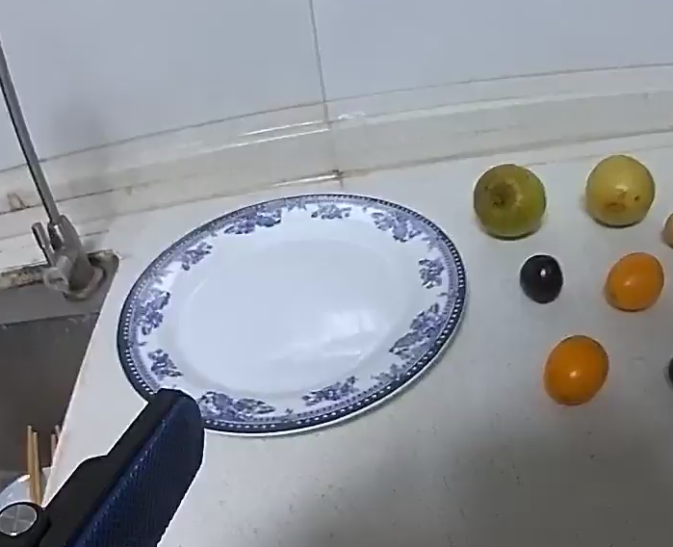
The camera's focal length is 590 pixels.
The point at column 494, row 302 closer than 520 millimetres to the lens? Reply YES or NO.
YES
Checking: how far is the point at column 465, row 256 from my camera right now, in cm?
That's 38 centimetres.
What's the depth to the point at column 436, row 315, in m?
It's roughly 0.32 metres from the lens.
